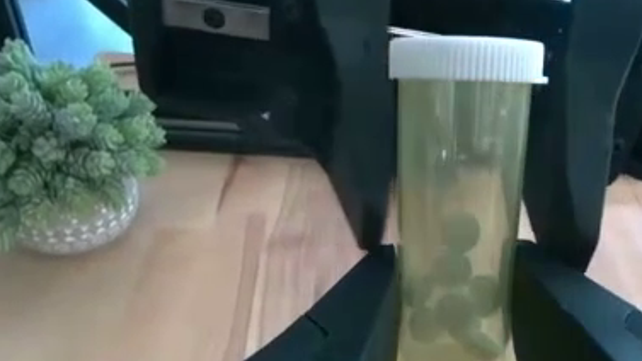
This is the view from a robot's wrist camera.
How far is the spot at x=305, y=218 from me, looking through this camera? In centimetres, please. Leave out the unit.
49.6

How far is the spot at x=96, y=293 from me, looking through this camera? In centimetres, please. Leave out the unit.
42.9

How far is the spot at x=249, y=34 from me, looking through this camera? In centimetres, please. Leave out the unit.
16.2

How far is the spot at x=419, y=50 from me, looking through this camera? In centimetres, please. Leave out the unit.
8.7

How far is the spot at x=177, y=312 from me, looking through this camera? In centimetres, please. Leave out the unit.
41.8

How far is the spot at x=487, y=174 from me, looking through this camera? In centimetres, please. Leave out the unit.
8.8

